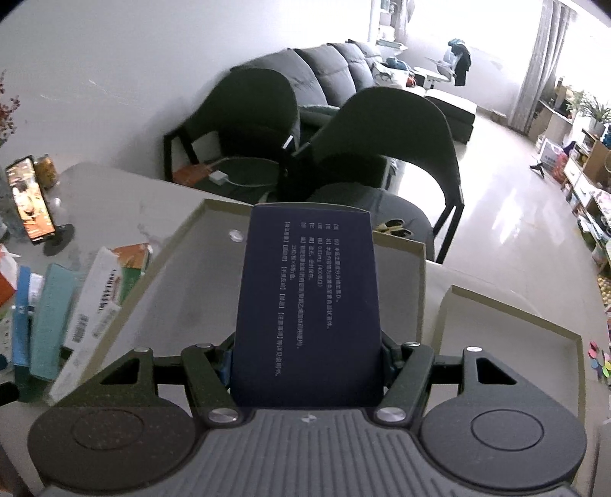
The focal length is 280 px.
depth at the spot at 341,69 (metres) = 1.7
depth at the spot at 379,185 (metres) = 1.1
depth at the spot at 483,155 (metres) = 2.4
depth at the spot at 367,36 (metres) = 2.6
